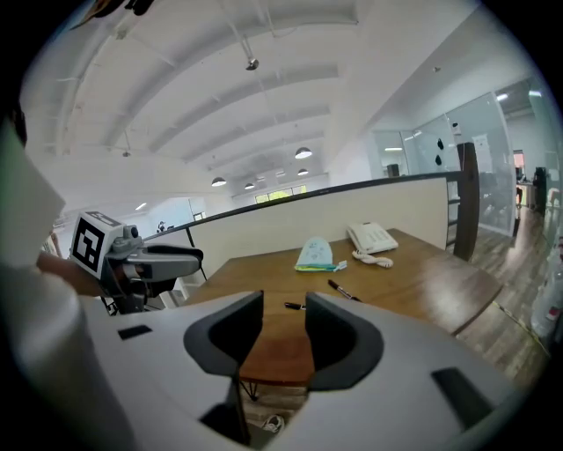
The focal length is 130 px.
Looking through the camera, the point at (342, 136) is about 3.18 m away.
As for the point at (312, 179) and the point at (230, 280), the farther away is the point at (312, 179).
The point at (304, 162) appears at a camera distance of 5.12 m.
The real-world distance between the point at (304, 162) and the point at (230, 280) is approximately 5.53 m.
